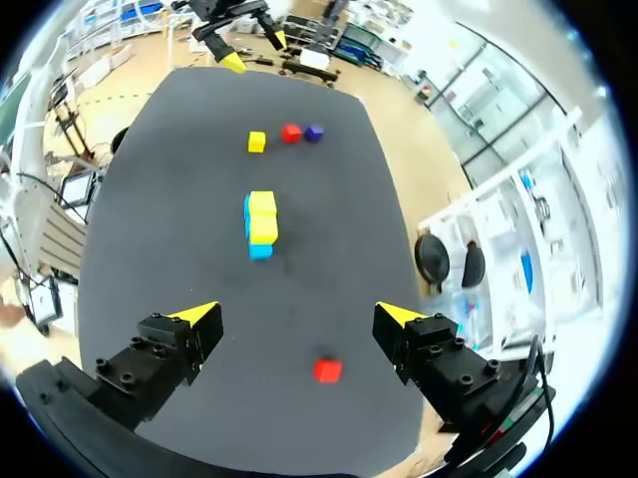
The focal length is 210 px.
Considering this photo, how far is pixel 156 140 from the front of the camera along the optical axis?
1.101ft

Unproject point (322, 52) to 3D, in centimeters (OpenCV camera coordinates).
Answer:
(21.9, -219.8, 187.4)

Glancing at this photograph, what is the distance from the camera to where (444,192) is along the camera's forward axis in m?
2.032

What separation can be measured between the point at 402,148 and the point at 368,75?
1.867 metres

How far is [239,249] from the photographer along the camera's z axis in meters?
0.324

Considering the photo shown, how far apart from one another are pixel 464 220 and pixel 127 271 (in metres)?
1.879

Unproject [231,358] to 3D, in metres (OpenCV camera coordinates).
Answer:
(-0.107, 0.186, 0.256)

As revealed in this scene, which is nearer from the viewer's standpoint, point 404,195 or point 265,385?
point 265,385

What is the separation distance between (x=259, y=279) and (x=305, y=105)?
0.493 meters

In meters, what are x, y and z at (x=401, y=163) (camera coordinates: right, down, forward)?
(0.980, -0.689, 1.904)

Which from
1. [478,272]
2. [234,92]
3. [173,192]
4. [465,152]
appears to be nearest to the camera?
[173,192]

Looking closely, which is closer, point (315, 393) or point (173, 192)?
point (315, 393)

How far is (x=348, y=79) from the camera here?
2376 mm

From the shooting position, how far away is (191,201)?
32.3cm

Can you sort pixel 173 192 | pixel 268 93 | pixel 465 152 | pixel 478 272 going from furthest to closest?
1. pixel 465 152
2. pixel 478 272
3. pixel 268 93
4. pixel 173 192

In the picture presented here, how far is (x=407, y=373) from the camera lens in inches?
2.43

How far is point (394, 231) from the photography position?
451mm

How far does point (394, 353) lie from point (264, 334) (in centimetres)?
25.4

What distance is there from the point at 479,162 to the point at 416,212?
2056mm

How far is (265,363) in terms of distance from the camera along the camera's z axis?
269 mm

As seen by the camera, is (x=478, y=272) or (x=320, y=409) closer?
(x=320, y=409)

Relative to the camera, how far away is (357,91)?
2.288m

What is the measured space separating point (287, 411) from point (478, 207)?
154.5cm
